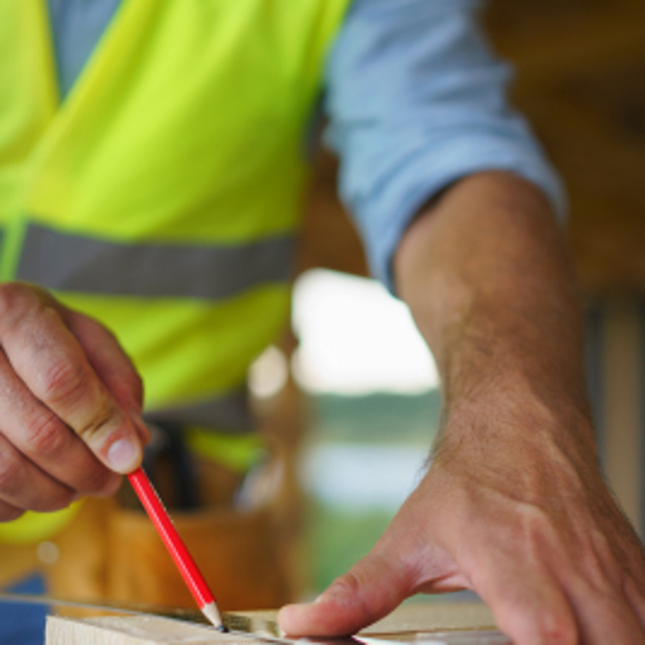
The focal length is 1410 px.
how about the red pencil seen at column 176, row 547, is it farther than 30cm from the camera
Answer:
yes
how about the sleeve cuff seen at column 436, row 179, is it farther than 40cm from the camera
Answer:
yes
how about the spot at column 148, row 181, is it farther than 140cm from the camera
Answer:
no
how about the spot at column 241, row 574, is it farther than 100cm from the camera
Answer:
no
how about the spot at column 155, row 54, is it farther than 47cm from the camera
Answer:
yes
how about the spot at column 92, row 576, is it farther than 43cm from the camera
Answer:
yes
